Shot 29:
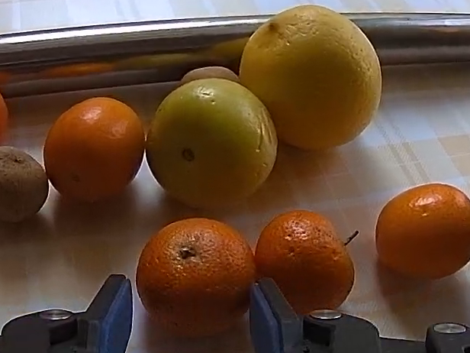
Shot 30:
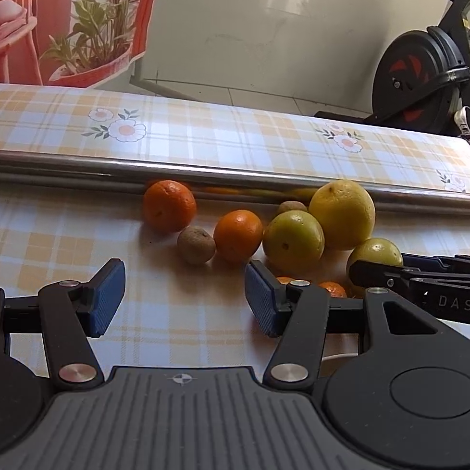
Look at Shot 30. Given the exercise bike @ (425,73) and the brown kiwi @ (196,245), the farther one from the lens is the exercise bike.
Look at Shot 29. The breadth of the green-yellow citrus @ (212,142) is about 45 mm.
